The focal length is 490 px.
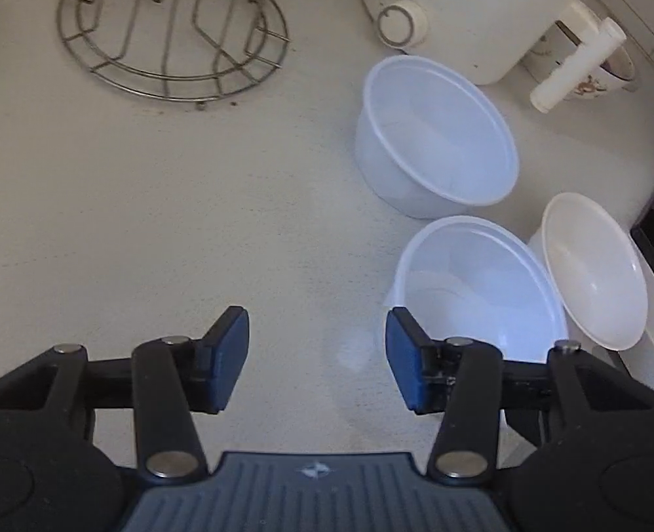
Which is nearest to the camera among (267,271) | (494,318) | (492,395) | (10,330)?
(492,395)

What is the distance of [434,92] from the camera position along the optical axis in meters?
0.338

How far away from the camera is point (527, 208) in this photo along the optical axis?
369 millimetres

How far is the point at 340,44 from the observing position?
0.363m

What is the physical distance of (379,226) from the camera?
30.2 centimetres

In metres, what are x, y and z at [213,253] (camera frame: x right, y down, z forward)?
(-0.059, -0.006, 0.251)

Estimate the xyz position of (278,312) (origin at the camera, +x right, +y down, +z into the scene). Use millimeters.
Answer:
(-25, 24, 253)

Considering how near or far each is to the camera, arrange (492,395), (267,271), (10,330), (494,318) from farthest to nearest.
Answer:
(494,318)
(267,271)
(10,330)
(492,395)

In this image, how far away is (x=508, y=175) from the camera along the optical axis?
1.001ft

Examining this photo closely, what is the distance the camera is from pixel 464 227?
0.270 metres

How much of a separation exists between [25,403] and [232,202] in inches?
7.92

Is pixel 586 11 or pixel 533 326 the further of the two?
pixel 586 11

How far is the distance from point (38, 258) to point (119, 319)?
51mm

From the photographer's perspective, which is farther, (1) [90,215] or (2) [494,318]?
(2) [494,318]

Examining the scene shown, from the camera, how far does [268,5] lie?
13.65 inches

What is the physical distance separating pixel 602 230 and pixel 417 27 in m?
0.213

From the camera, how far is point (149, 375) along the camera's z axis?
87 mm

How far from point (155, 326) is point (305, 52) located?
9.07 inches

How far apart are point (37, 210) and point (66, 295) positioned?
0.159 ft

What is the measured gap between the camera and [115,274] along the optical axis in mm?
226

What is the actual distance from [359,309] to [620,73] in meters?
0.428

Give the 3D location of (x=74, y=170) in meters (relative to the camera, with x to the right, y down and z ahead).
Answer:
(-0.135, -0.048, 0.237)

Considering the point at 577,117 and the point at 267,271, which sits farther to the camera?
the point at 577,117
